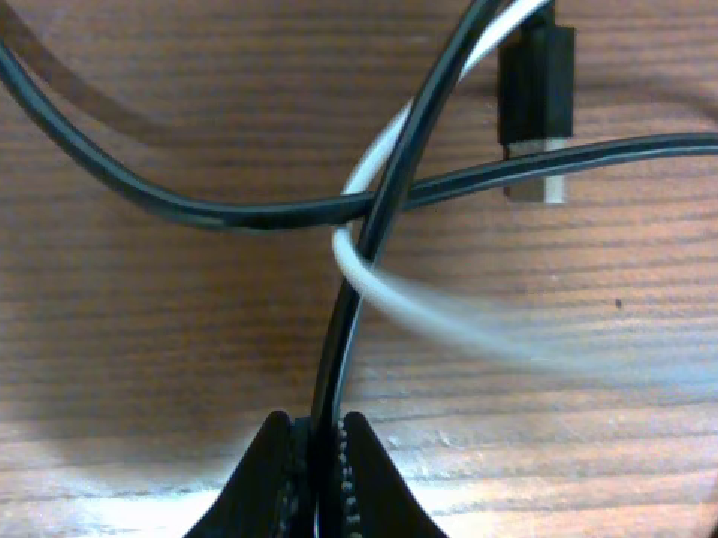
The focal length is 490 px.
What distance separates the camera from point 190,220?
0.318 feet

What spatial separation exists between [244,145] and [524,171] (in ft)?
0.191

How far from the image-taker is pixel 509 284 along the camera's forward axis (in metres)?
0.113

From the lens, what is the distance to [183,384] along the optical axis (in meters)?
0.101

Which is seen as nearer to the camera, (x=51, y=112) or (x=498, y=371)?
(x=51, y=112)

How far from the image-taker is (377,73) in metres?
0.101

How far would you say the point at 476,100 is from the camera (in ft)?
0.348

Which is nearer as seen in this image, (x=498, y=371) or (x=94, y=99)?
(x=94, y=99)

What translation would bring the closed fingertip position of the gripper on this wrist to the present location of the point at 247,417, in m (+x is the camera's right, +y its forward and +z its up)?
(-0.016, 0.010, 0.001)

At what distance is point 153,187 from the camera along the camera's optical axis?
0.095 metres

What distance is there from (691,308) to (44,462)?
0.153m

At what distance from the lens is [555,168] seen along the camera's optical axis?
0.105 meters

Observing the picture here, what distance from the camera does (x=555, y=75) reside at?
10.3cm

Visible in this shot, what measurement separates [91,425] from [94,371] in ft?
0.039

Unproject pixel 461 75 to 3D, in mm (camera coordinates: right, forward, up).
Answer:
(21, 103, 40)

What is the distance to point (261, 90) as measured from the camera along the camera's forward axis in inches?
3.82

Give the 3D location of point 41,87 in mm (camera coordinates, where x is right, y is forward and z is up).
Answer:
(-61, 89, 35)

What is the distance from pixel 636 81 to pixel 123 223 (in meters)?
0.116

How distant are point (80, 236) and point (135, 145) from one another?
22 millimetres

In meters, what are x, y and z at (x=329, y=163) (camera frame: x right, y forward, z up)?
(-0.006, 0.101, 0.022)

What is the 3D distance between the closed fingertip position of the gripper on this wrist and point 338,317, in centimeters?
2.5

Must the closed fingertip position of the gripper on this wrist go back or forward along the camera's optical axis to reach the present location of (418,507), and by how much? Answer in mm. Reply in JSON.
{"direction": "back", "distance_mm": 34}

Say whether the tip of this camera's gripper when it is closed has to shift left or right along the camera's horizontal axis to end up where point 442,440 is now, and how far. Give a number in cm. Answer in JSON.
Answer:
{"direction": "right", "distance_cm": 2.8}
